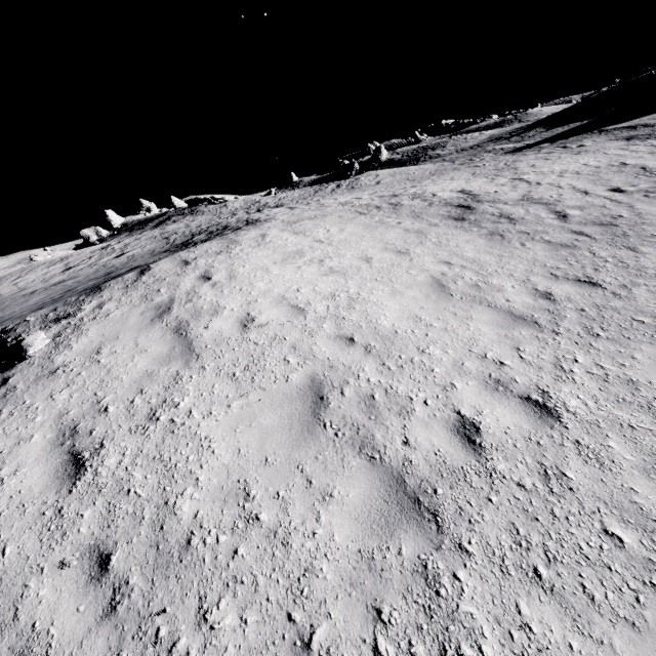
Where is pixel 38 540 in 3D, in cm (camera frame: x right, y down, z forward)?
(-302, 222, 342)

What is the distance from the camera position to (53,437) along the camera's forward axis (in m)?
4.48

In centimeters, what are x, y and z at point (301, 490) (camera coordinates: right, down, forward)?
(-29, 177, 358)

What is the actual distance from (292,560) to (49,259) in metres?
29.1

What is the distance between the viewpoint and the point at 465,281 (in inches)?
288

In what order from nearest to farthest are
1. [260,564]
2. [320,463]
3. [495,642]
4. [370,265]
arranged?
[495,642] < [260,564] < [320,463] < [370,265]

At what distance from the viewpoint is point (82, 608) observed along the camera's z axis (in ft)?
9.59

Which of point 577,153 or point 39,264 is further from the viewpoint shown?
point 39,264

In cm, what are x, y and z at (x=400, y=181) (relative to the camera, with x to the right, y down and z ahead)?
(589, -1191, 2675)

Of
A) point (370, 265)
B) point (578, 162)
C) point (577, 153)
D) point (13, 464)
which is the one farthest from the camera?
point (577, 153)

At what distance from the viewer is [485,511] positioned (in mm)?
3250

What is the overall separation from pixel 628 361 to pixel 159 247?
19958 millimetres

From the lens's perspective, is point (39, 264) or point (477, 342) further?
point (39, 264)

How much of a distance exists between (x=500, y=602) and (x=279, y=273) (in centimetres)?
711

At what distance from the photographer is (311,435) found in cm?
415

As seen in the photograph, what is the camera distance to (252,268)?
27.9 feet

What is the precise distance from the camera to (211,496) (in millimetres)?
3609

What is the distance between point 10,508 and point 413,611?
4.43m

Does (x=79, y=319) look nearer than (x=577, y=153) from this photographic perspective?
Yes

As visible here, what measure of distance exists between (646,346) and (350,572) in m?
5.36

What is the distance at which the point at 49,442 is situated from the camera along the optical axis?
442cm

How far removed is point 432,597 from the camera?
2750 mm

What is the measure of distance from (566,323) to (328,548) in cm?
534
